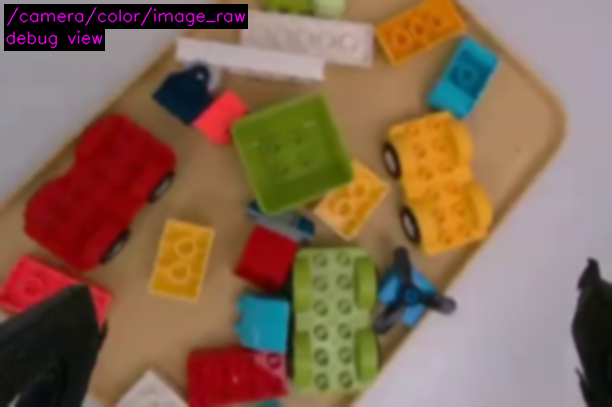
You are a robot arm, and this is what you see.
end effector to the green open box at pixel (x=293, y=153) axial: 23 centimeters
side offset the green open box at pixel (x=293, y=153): left: 3 centimeters
